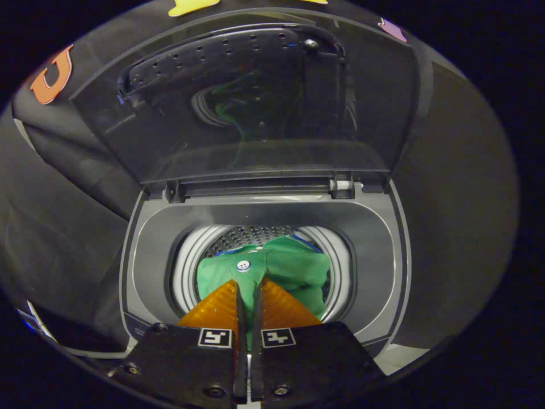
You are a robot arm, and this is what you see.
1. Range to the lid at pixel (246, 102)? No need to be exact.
14 cm
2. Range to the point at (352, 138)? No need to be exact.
18 cm
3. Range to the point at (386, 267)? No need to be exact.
15 cm
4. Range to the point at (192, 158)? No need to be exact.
20 cm
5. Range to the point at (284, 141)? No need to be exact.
19 cm
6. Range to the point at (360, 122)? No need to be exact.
16 cm
